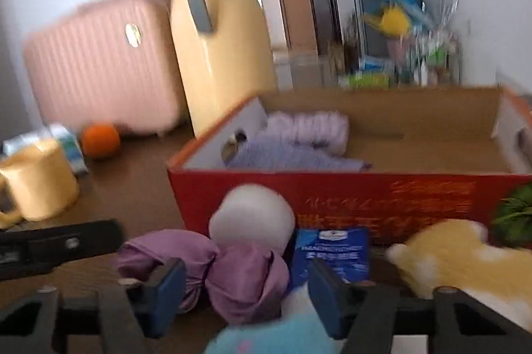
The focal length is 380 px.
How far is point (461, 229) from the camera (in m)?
0.203
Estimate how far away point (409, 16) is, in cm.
220.6
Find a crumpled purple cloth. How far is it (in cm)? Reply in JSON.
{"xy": [216, 273], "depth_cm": 23.4}
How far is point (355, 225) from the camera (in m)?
0.272
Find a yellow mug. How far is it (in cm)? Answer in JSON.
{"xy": [35, 181], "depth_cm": 41.1}
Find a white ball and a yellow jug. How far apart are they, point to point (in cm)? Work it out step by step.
White ball: pixel (251, 217), depth ≈ 26.7 cm
Yellow jug: pixel (216, 56), depth ≈ 48.0 cm
Difference across the image ≈ 19.3 cm
Depth difference = 48.0 − 26.7 = 21.3 cm
Total distance = √(difference across the image² + depth difference²) = √(19.3² + 21.3²) = 28.7 cm
